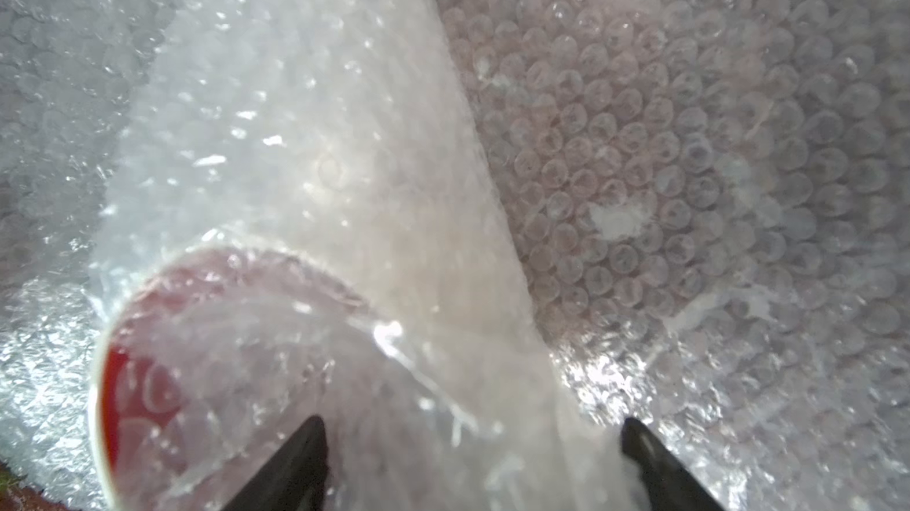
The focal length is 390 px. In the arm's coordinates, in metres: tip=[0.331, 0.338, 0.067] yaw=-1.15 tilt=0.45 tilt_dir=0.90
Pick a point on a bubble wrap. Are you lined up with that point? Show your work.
Bubble wrap: at (750, 69)
Spot straight below the gripper: (503, 342)
Gap right in the picture ≈ 0.077 m
Gap up in the picture ≈ 0.091 m
Picture right, in the arm's axes = (cos(yaw), sin(yaw)) = (cos(-1.15), sin(-1.15)) = (0.408, -0.913)
Picture up, in the arm's axes = (-sin(yaw), cos(yaw)) = (0.913, 0.408)
Move = gap right * picture right + gap up * picture up = 0.077 * (0.408, -0.913) + 0.091 * (0.913, 0.408) = (0.114, -0.033) m
Goal = tip + move = (0.331, 0.338) + (0.114, -0.033) = (0.445, 0.305) m
Distance to move = sqrt(0.114^2 + (-0.033)^2) = 0.119 m
Lined up (within 0.02 m)? 0.119 >= 0.02, so no
